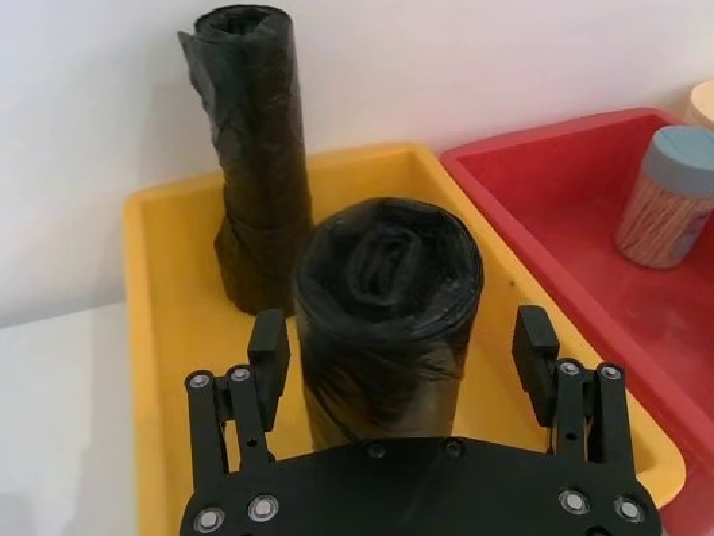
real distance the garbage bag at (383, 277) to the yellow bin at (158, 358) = 141 millimetres
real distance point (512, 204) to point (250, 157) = 208 millimetres
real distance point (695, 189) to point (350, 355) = 288 millimetres
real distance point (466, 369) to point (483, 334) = 22 millimetres
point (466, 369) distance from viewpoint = 296 millimetres
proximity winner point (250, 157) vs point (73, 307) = point (250, 157)
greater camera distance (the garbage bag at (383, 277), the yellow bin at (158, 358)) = the yellow bin
